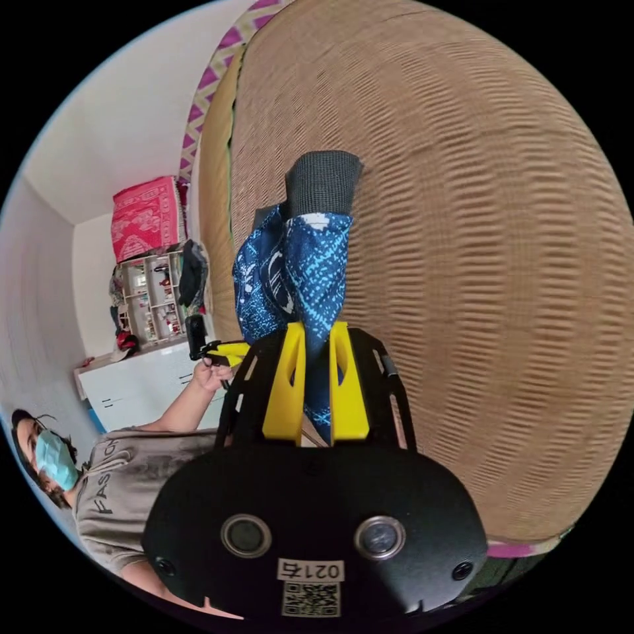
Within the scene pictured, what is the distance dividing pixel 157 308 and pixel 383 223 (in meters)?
2.805

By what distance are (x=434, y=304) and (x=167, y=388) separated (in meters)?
2.499

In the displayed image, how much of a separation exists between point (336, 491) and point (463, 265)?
0.521 ft

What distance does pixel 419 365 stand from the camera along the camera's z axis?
0.168 metres

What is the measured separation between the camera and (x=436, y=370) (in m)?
0.155

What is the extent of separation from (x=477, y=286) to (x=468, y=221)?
0.049m

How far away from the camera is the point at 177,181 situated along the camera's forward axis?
4.715 feet

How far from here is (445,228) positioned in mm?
115

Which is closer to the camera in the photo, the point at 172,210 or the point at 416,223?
the point at 416,223

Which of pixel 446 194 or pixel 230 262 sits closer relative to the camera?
pixel 446 194

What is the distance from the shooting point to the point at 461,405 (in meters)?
0.138

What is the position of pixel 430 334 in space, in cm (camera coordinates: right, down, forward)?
(10.1, 1.0, 15.2)

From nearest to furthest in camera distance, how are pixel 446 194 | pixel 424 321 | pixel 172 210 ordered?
1. pixel 446 194
2. pixel 424 321
3. pixel 172 210

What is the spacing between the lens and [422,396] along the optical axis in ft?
0.562

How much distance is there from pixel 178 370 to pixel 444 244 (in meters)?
2.408

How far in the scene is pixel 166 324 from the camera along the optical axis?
2.020m

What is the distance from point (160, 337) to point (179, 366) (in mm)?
661

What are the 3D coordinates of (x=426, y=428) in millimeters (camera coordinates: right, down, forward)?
(123, 120, 172)

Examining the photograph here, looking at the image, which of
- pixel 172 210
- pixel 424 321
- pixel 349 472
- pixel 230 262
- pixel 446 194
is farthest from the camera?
pixel 172 210

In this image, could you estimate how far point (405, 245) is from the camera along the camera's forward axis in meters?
0.147

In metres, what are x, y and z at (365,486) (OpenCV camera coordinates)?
(0.013, 0.045, 0.039)

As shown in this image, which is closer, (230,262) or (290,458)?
(290,458)

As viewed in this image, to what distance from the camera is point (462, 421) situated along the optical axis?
0.138 m
